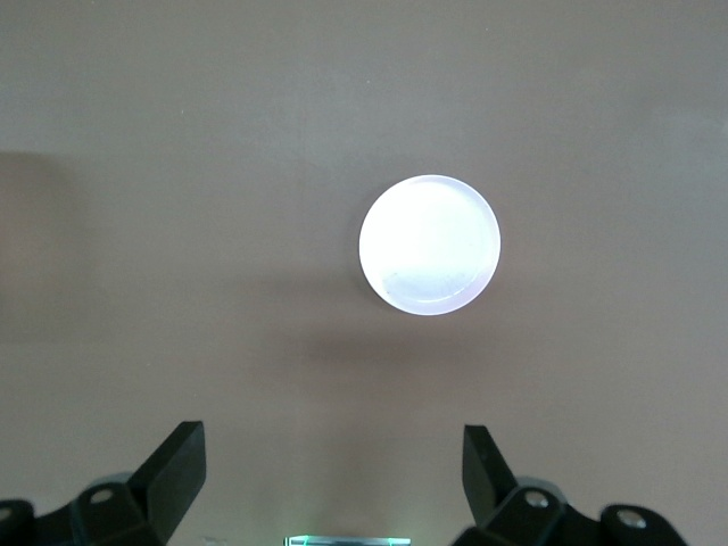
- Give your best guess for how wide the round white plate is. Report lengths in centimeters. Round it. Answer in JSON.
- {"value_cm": 19}
